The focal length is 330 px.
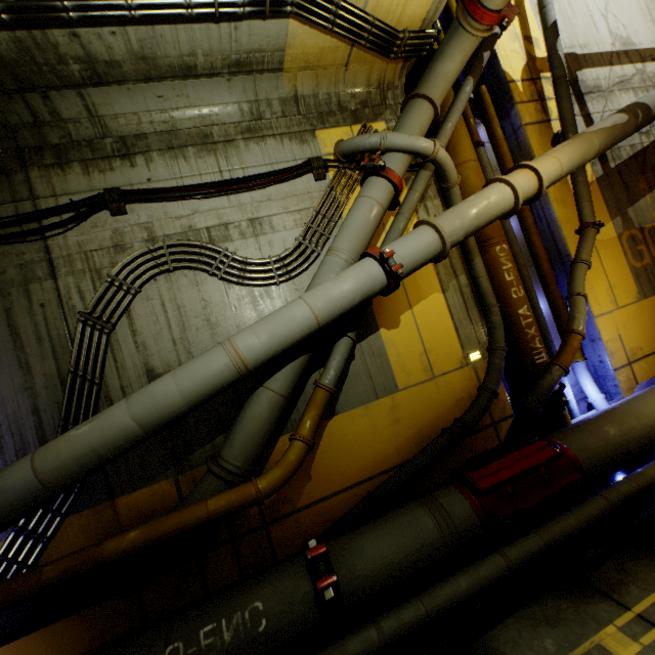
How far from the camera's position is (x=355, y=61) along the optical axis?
17.1 feet

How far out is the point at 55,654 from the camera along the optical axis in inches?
149

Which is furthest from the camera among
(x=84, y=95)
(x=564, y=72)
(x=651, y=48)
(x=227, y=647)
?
(x=651, y=48)

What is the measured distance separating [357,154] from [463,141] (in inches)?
84.7

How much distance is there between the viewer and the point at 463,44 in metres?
4.83

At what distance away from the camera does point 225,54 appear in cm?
444

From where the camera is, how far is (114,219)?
4.55 metres

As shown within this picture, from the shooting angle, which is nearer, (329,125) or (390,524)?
(390,524)

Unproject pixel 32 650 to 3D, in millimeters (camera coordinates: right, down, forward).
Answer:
(-3376, 3691, 3744)

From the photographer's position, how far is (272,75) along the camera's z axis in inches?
196

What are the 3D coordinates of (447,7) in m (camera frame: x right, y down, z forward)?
(2.42, -6.44, 6.60)

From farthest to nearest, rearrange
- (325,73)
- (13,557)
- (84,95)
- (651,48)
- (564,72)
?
(651,48), (564,72), (325,73), (84,95), (13,557)

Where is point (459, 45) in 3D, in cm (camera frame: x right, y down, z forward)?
(195, -417, 484)

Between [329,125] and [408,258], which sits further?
[329,125]

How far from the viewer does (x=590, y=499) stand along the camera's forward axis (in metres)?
3.87

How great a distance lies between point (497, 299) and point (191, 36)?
5834 millimetres

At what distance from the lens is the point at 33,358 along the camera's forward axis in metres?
4.12

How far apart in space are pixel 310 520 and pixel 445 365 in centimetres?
313

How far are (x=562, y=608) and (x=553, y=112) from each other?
27.4 feet

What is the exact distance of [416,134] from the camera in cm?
502

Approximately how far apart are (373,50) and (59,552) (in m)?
7.98

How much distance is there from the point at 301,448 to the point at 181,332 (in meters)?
2.31
